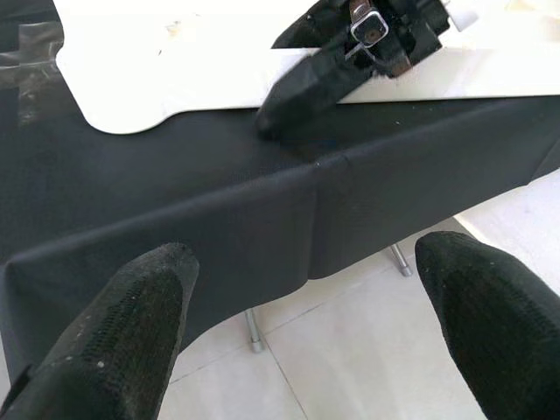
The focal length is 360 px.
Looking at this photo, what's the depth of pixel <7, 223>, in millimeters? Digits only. 217
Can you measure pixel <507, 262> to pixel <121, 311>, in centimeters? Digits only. 7.8
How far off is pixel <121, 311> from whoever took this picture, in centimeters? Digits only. 6.6
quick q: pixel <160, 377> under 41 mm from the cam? No.
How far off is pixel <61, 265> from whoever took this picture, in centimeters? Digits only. 20.7
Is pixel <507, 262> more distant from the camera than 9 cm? No.
